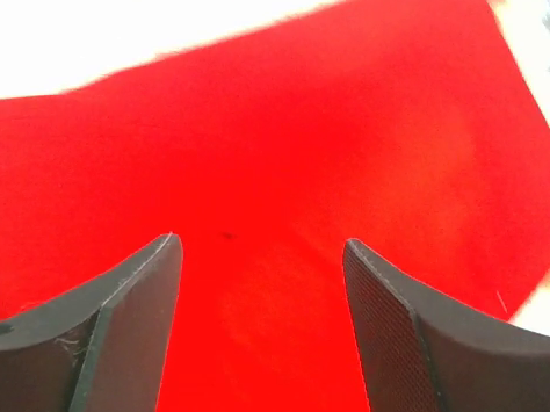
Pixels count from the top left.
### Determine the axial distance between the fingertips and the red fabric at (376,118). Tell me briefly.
23.2 centimetres along the approach axis.

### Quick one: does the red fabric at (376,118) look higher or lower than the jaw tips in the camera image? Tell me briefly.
The red fabric at (376,118) is higher in the camera image.

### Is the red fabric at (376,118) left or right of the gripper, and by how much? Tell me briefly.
Something like 10.3 centimetres right.

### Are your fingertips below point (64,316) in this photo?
No.

